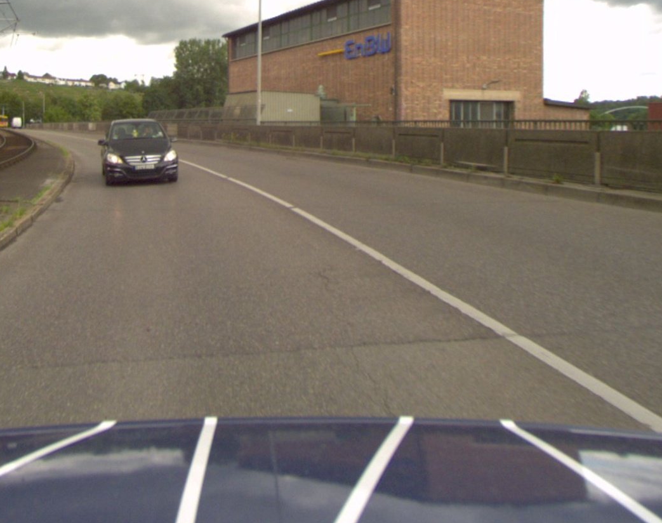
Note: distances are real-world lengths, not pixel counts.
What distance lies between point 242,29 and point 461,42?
65.1 feet

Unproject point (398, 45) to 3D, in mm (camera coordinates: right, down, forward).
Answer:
(3490, -11383, 30426)

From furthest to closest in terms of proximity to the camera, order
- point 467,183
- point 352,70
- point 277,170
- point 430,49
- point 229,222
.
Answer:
point 352,70
point 430,49
point 277,170
point 467,183
point 229,222

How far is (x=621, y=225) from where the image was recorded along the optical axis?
28.9ft

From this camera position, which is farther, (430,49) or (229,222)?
(430,49)

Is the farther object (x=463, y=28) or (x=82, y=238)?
(x=463, y=28)

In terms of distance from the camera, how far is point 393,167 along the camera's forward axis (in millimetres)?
15059

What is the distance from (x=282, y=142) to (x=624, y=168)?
46.8 ft

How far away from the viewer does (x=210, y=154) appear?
76.3 feet

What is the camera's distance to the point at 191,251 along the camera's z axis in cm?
735

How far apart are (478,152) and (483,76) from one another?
2309 centimetres

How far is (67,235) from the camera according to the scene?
8208mm

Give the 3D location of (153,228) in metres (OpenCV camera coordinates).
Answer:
(-2.76, -0.45, 8.71)

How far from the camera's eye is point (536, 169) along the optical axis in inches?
450

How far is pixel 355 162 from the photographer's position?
1679 cm

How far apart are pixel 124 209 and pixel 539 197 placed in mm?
7312

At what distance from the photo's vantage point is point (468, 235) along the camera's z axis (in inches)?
325

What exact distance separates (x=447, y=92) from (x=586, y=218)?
24.9m

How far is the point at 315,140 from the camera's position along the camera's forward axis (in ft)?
65.4

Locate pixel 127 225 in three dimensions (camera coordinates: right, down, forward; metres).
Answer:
(-3.29, -0.51, 8.95)

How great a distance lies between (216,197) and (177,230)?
10.7ft

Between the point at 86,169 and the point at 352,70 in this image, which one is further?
the point at 352,70

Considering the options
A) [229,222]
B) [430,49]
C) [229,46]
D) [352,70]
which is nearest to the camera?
[229,222]
